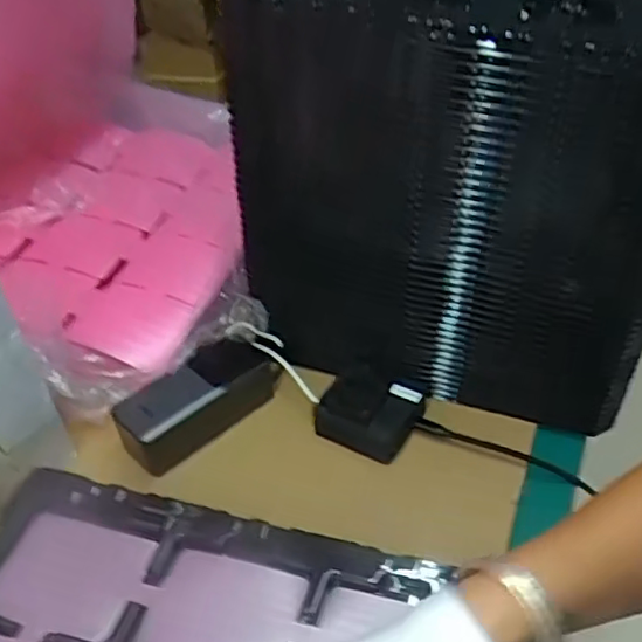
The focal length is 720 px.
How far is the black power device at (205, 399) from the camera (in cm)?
62.1
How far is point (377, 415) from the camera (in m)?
0.603
